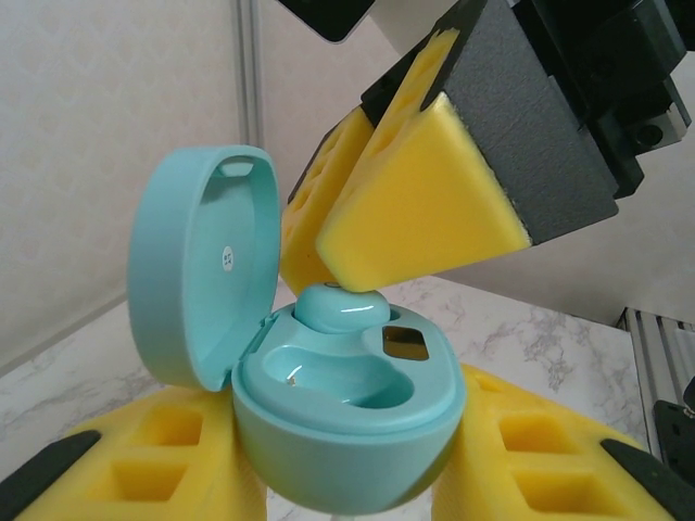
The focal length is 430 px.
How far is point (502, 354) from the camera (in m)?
0.58
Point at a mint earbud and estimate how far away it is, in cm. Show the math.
Pixel: (341, 307)
Edges: (296, 305), (389, 319)
Size in pixels = √((389 - 296)² + (319 - 305)²) = 94 px
Real size ≈ 2.0 cm
Distance from the camera = focal length × real size / size in pixels = 430 × 2.0 / 94 = 9.1 cm
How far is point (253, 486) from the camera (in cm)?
7.2
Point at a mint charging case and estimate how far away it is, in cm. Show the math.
Pixel: (358, 423)
Edges: (143, 197), (427, 486)
Size in pixels = √((427 - 143)² + (486 - 197)²) = 405 px
Real size ≈ 5.7 cm
Distance from the camera = focal length × real size / size in pixels = 430 × 5.7 / 405 = 6.1 cm
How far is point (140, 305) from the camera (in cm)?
5.3
